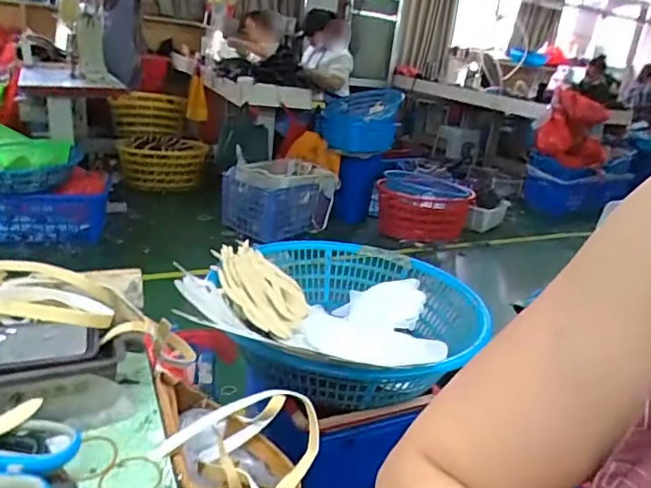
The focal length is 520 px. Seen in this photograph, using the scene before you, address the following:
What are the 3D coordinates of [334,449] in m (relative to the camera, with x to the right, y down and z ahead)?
(0.016, 0.352, 0.882)

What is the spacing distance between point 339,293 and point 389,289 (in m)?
0.115

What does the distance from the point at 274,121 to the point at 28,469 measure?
8.533 ft

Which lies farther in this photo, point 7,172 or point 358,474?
point 7,172

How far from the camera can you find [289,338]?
1.012m

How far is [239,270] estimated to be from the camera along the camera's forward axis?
1.011 metres

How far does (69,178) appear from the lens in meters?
2.353

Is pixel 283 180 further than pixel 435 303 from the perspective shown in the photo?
Yes

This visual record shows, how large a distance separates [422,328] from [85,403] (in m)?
0.769

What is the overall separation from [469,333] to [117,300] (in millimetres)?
705

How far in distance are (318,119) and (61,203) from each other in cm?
137.6

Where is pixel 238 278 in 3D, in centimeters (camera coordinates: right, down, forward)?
(-17.0, 6.7, 100.2)

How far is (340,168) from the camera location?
2.825 meters

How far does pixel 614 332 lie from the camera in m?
0.229

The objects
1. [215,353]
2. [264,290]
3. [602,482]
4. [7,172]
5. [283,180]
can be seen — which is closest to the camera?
[602,482]

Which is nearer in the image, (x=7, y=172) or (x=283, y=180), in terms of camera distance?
(x=7, y=172)

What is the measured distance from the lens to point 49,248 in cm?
252.6

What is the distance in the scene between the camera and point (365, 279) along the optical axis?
1201 millimetres

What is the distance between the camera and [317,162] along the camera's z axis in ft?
9.311

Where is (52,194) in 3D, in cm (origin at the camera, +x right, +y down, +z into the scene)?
(-121.6, -22.1, 229.3)

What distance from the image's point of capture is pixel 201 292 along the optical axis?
33.81 inches

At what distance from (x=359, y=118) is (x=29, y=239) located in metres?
1.749

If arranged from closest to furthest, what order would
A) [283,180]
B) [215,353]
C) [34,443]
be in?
[34,443] < [215,353] < [283,180]
